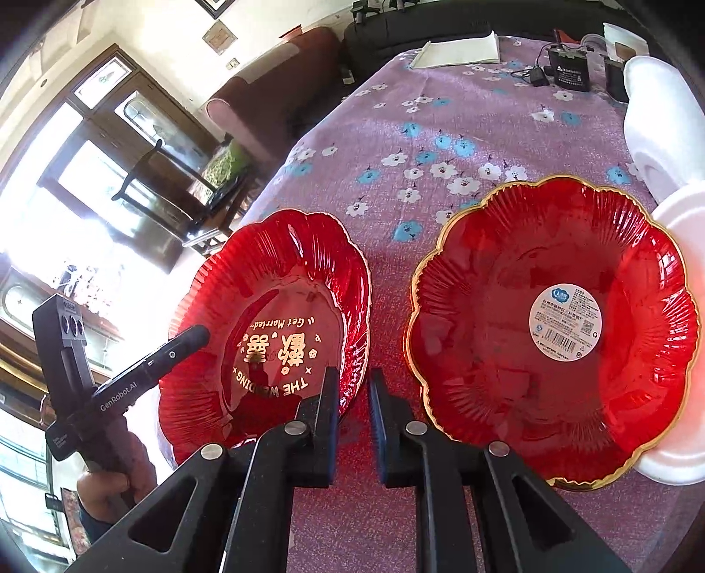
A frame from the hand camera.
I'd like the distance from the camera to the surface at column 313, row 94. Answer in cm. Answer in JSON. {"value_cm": 113.8}
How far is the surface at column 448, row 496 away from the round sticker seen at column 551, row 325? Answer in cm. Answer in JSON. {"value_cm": 11.2}
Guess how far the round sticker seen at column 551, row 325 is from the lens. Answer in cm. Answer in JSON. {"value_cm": 11.4}
